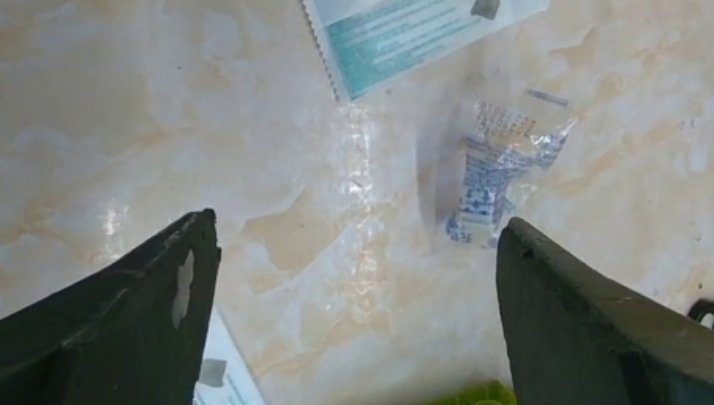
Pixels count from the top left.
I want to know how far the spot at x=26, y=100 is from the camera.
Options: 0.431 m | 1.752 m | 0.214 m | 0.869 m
0.214 m
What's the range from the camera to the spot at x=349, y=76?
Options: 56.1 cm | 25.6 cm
25.6 cm
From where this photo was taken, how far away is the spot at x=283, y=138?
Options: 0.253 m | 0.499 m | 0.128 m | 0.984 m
0.253 m
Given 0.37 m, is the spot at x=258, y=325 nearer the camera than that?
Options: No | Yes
Yes
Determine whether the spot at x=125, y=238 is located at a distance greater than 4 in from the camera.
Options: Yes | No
Yes
